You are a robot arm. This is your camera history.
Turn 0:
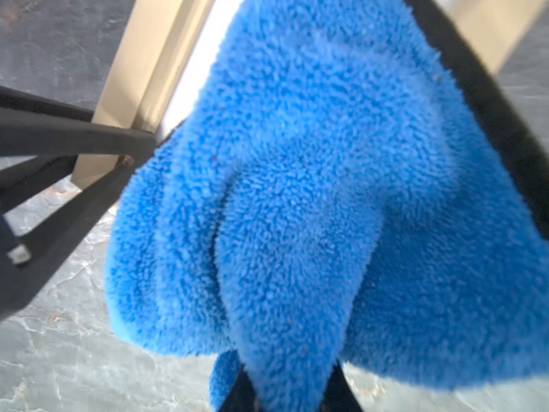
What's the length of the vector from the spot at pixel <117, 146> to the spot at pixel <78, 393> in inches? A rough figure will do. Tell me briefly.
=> About 8 in apart.
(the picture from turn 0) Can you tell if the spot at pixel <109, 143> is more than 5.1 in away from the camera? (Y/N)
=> N
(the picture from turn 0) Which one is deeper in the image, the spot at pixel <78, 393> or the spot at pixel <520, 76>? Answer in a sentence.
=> That's the spot at pixel <78, 393>.
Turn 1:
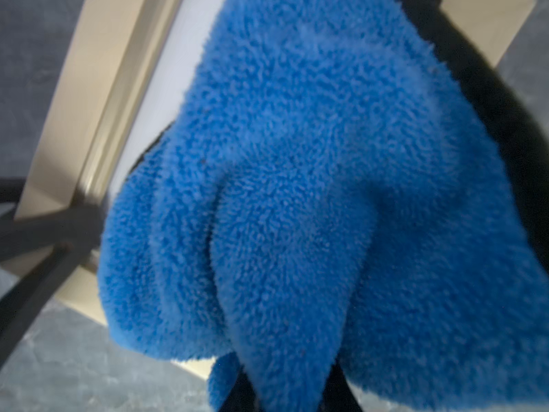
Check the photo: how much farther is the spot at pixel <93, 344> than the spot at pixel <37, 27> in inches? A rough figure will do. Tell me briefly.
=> by 1 in
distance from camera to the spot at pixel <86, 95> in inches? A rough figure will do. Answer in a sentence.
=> It's about 4 in away.
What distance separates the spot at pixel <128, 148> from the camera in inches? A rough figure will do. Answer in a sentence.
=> The depth is 4 in.
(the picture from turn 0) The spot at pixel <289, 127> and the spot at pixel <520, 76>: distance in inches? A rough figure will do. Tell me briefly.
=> roughly 5 in
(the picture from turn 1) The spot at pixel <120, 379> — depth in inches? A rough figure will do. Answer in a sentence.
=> I'd say 6 in.
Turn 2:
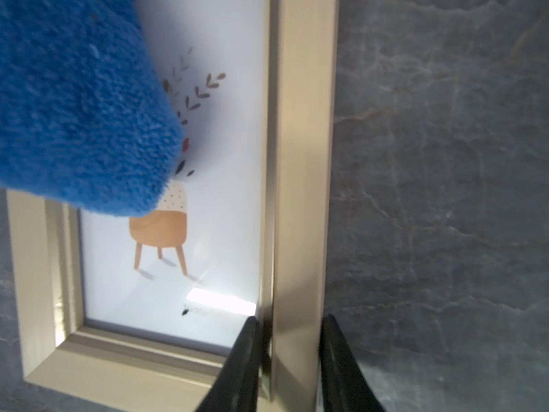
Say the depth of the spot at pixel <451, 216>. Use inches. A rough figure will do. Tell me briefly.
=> Somewhere near 3 in.
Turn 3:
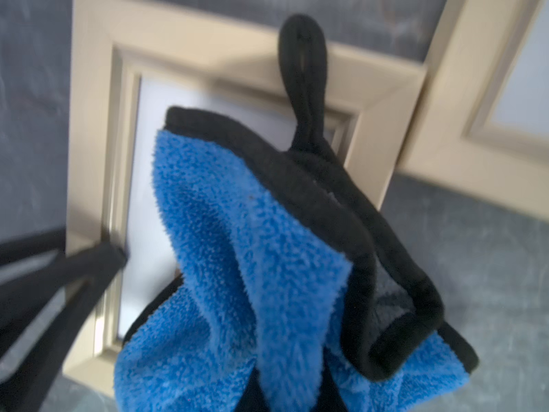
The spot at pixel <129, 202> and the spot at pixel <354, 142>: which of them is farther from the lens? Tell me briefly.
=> The spot at pixel <129, 202>.
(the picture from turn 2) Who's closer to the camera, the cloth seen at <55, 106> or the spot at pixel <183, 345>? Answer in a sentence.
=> The cloth seen at <55, 106> sits closer.
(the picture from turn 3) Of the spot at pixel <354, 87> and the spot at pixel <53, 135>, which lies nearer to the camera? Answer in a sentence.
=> The spot at pixel <354, 87> is in front.
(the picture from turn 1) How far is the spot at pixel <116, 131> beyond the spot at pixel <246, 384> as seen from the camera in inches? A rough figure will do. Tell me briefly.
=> Close to 2 in.
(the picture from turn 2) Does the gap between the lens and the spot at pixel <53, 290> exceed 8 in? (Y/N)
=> N
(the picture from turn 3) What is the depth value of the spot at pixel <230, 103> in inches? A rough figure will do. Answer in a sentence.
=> It's roughly 4 in from the lens.
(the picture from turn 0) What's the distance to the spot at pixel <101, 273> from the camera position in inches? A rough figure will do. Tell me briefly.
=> Approximately 6 in.
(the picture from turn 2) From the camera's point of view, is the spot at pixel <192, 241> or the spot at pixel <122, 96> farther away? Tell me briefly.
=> The spot at pixel <192, 241>.
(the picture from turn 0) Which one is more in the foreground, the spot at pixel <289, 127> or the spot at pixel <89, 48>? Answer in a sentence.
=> The spot at pixel <289, 127> is nearer.
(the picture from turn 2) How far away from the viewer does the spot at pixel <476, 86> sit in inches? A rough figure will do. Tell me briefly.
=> Roughly 3 in.
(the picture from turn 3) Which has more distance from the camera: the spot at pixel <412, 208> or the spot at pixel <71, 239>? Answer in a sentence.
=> The spot at pixel <71, 239> is more distant.
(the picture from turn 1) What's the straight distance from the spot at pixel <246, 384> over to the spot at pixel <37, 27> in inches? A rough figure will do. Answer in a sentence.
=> I'd say 7 in.
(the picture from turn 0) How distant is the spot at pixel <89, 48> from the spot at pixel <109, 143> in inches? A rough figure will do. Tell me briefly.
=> Around 3 in.
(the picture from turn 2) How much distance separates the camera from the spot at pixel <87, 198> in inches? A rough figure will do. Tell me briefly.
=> Roughly 3 in.
